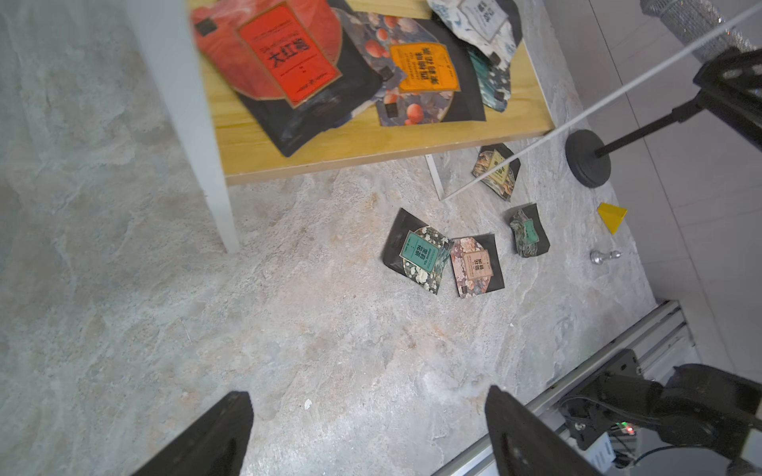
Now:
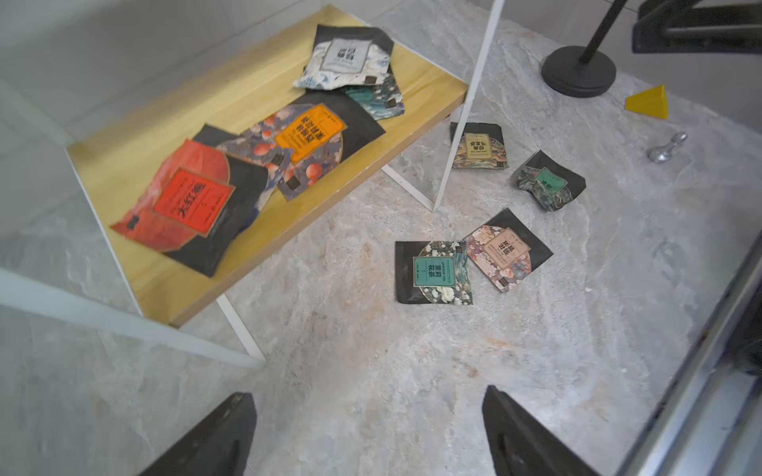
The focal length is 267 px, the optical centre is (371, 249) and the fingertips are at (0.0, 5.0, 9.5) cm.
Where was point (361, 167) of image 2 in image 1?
[453, 138]
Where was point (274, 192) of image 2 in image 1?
[371, 107]
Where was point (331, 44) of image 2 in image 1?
out of view
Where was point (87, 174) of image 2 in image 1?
out of view
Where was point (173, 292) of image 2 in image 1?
[237, 146]
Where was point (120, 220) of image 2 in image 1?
[188, 10]
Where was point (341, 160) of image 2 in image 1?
[441, 120]
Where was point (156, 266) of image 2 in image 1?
[222, 102]
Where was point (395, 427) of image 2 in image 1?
[337, 360]
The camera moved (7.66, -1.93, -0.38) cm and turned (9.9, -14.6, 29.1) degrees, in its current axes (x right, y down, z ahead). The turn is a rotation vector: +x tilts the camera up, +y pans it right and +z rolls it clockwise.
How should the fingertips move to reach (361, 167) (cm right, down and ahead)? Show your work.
Match in image 1: (453, 138)
Lens distortion: small
Without the rotation = (453, 138) rotated by (-9.9, 14.6, -29.1) degrees = (466, 138)
Parallax in x = 466 - 361 = 105 px
Pixels from centre = 466 - 371 = 95 px
Depth = (focal length · move right - pixels from centre · move ahead) / parallax = (267 · 7.66 - 95 · (-0.38)) / 105 = (2045.22 - (-36.1)) / 105 = 2081.32 / 105 = 19.8 cm
Right of the camera ≈ -0.7 cm
Down from the camera ≈ -5.7 cm
Offset = (right, down, depth) - fingertips = (-0.7, -5.7, 19.8) - (0.0, 5.0, 9.5) = (-0.7, -10.7, 10.3) cm
Between the fingers? no
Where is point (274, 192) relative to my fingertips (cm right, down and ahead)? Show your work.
Match in image 1: (371, 107)
Lens distortion: small
Without the rotation = (371, 107) rotated by (-9.9, 14.6, -29.1) degrees = (381, 160)
Parallax in x = 381 - 274 = 107 px
Pixels from centre = 381 - 371 = 10 px
Depth = (focal length · move right - pixels from centre · move ahead) / parallax = (267 · 7.66 - 10 · (-0.38)) / 107 = (2045.22 - (-3.8)) / 107 = 2049.02 / 107 = 19.1 cm
Right of the camera ≈ -6.9 cm
Down from the camera ≈ -3.8 cm
Offset = (right, down, depth) - fingertips = (-6.9, -3.8, 19.1) - (0.0, 5.0, 9.5) = (-6.9, -8.8, 9.6) cm
Between the fingers? no
